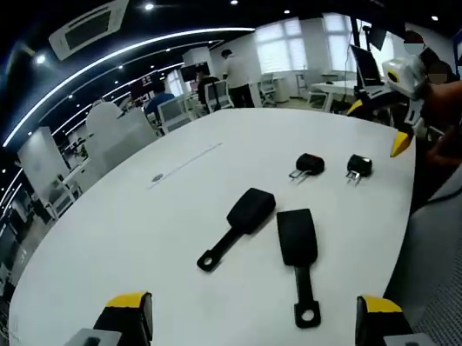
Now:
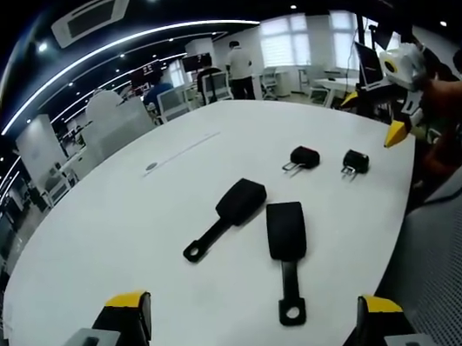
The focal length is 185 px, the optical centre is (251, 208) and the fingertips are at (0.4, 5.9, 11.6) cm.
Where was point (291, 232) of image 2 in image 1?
[302, 238]
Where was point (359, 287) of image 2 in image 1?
[369, 287]
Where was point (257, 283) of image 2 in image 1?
[271, 289]
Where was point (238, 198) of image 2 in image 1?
[248, 207]
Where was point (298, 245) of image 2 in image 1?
[310, 250]
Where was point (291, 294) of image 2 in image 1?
[306, 297]
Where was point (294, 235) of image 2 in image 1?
[305, 241]
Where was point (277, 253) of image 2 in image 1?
[289, 259]
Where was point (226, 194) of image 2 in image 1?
[236, 204]
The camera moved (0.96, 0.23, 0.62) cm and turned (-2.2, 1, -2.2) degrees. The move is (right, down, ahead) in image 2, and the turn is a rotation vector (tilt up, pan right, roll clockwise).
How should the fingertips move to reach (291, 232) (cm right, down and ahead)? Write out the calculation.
Same point in image 1: (302, 238)
Lens distortion: small
Without the rotation = (302, 238) rotated by (2.2, -1, 2.2) degrees = (297, 232)
Shift in x = 297 - 291 = 6 px, too small to triangulate
Depth by eye ~ 20.9 cm
Right of the camera = (x - centre x) * depth / focal length = (291 - 251) * 20.9 / 185 = 4.5 cm
Down from the camera = (y - centre y) * depth / focal length = (232 - 208) * 20.9 / 185 = 2.7 cm
Offset = (right, down, depth) - fingertips = (4.5, 2.7, 20.9) - (0.4, 5.9, 11.6) = (4.1, -3.2, 9.3) cm
Between the fingers? no
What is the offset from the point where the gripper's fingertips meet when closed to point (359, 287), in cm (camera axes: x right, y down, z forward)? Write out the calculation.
Same point in image 1: (369, 287)
Lens distortion: too large to triangulate
Depth by eye ~ 16.9 cm
Right of the camera ~ 12.2 cm
Down from the camera ~ 9.0 cm
Offset = (right, down, depth) - fingertips = (12.2, 9.0, 16.9) - (0.4, 5.9, 11.6) = (11.8, 3.1, 5.3) cm
Between the fingers? no
